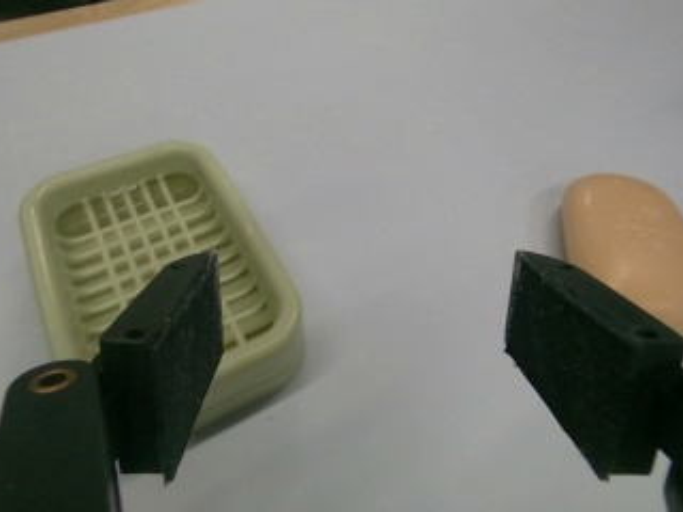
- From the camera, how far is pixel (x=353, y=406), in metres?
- 0.178 metres.
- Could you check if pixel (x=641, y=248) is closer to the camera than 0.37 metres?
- yes
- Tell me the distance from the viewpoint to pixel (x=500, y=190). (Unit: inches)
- 10.2 inches or so.
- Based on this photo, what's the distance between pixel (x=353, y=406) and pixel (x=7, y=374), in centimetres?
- Straight line: 13.5 centimetres.
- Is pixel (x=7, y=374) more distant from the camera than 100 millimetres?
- yes
